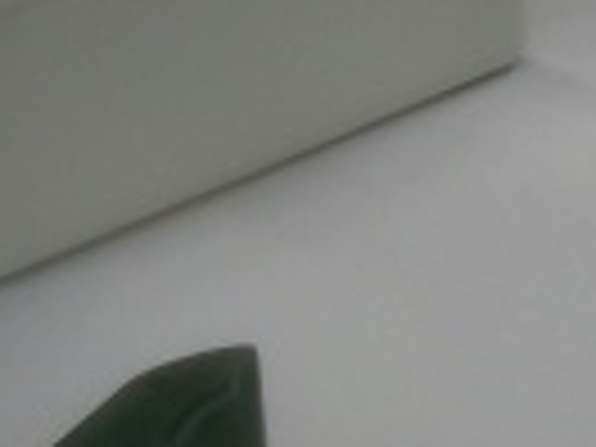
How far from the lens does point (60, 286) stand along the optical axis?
380 mm

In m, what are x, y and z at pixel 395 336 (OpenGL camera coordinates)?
(0.030, -0.035, -0.306)

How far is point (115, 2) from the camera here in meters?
0.36

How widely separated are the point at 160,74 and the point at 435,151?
107mm

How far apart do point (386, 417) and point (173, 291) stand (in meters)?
0.11

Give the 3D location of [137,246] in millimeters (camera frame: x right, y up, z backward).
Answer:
(-56, -9, -393)

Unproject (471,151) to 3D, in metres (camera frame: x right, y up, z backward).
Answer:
(0.070, 0.030, -0.398)

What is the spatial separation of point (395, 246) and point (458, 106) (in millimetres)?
109

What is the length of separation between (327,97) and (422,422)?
177 millimetres

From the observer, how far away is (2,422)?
0.32 m

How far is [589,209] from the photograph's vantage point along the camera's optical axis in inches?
13.43

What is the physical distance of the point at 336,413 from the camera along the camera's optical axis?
0.28 meters

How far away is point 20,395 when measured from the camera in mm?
328

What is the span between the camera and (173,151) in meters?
0.39

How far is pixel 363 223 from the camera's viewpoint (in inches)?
14.53

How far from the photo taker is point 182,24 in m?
0.38

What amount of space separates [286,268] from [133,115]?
0.08 m
